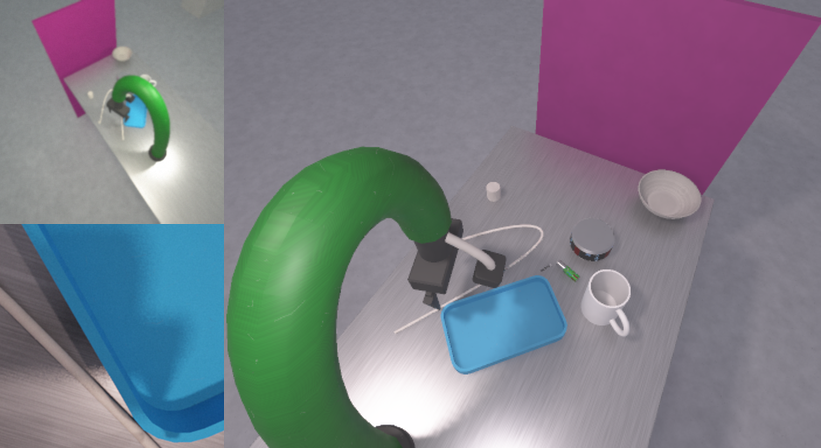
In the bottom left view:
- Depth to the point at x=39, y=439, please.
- Close to 0.146 m.
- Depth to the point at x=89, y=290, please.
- Close to 0.122 m.
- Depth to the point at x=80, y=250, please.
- Close to 0.117 m.
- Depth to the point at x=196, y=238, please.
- Close to 0.119 m.
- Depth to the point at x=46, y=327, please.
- Close to 0.129 m.
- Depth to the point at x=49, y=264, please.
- Close to 0.102 m.
